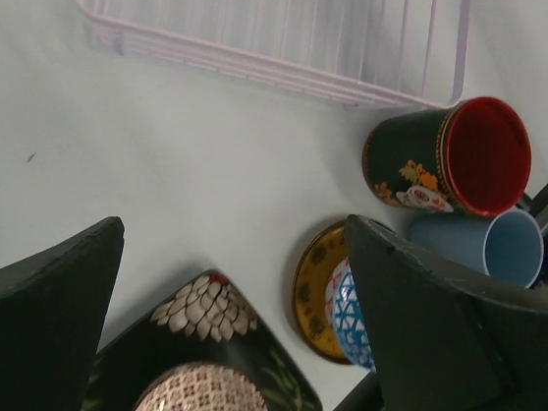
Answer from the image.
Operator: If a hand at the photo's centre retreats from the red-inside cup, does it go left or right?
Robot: Left.
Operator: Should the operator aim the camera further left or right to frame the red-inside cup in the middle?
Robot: Right.
